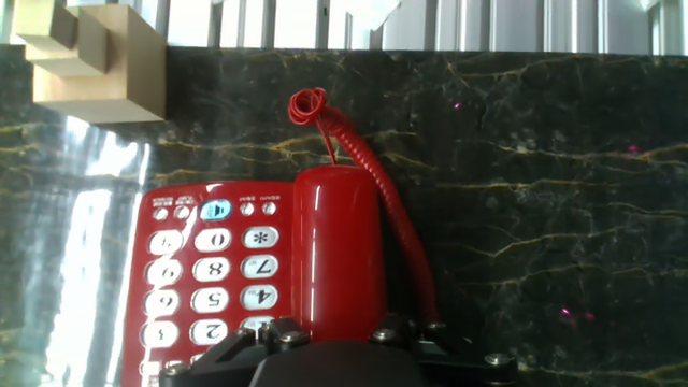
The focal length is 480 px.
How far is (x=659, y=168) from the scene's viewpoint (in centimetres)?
33.9

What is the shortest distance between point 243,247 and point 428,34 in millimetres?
201

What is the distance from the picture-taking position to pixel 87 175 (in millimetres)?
352

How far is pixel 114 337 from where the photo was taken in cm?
34.1

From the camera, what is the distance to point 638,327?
1.080ft

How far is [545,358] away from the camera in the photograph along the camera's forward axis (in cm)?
32.9

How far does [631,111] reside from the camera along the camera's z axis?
13.54 inches

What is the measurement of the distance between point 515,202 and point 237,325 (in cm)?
20.4

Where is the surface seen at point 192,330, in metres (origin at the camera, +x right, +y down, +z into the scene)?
(-0.093, 0.086, 0.295)

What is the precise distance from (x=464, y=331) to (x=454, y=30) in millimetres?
214

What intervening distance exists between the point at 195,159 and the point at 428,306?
194 mm

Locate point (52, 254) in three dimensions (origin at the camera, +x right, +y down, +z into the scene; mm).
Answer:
(-210, 46, 348)

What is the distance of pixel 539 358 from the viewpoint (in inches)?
12.98

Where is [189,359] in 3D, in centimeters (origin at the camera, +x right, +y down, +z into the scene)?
(-9.4, 10.2, 29.1)

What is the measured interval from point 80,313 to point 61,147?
120 mm

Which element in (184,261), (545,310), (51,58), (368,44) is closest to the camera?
(51,58)

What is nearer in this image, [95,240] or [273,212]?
[273,212]

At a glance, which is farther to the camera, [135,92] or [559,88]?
[559,88]

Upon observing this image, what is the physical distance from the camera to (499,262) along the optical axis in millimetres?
337

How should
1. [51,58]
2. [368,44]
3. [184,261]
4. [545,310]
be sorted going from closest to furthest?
1. [51,58]
2. [184,261]
3. [545,310]
4. [368,44]

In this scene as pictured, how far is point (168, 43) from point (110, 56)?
71 millimetres

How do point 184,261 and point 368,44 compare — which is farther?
point 368,44

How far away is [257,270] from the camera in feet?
1.00
